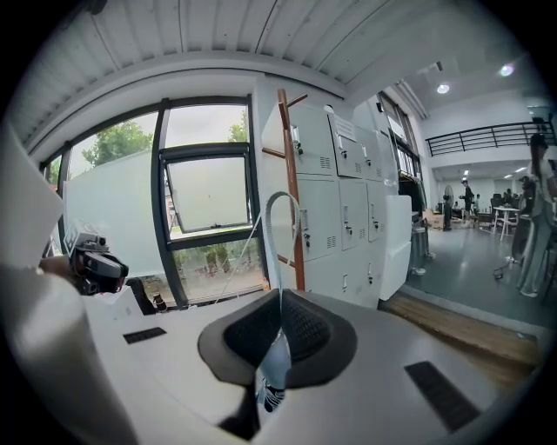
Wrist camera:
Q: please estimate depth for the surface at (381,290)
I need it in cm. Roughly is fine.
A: 105
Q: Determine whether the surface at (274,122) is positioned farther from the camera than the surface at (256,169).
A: No.
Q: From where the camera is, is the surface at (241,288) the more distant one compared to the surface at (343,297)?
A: Yes.
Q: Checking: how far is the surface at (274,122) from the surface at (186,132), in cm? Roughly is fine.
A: 105
